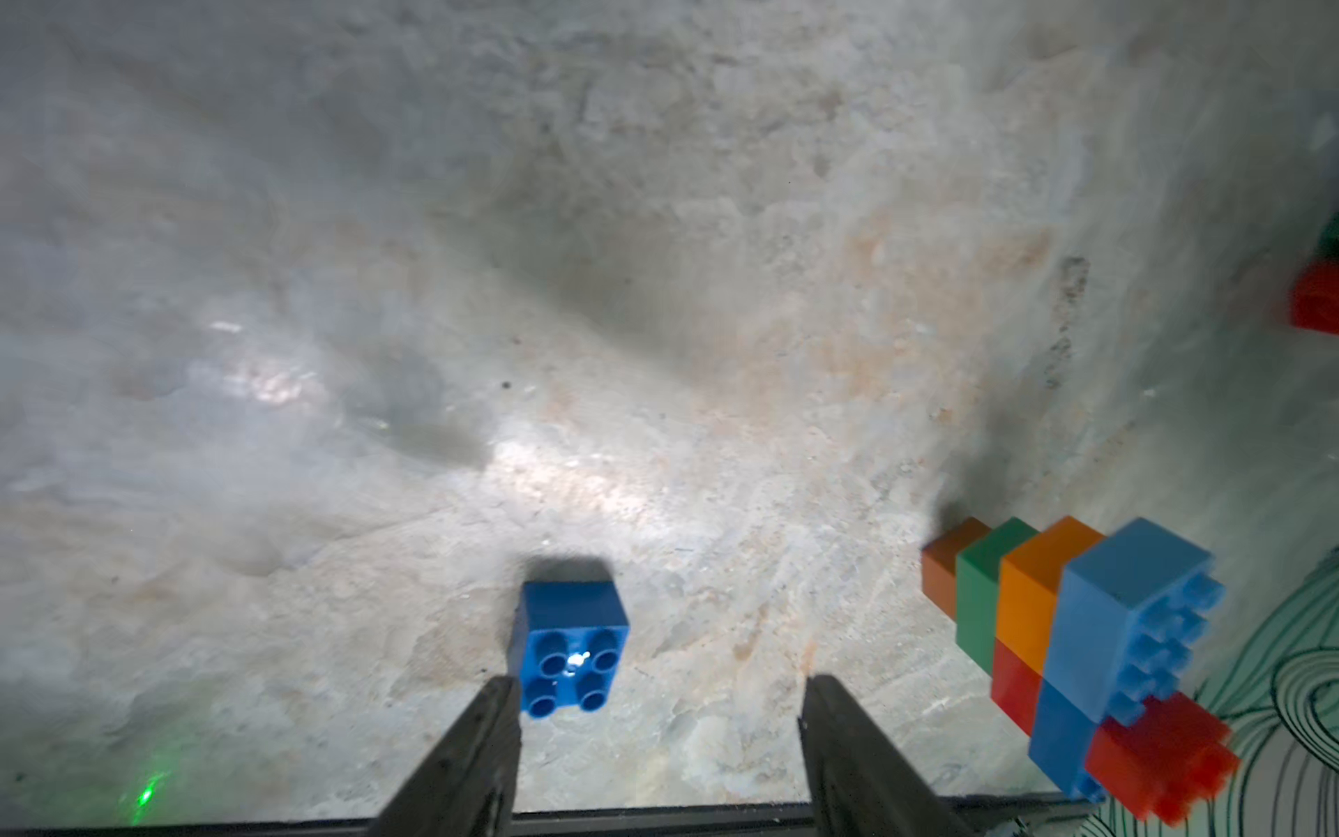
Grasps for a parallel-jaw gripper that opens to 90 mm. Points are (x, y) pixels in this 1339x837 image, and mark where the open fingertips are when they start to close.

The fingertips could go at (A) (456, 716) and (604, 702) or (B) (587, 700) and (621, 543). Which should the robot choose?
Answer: B

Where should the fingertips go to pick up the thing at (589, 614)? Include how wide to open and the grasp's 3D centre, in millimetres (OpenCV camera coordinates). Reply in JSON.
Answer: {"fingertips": [[476, 633], [638, 627]], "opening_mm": 54, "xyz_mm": [-32, 63, 155]}

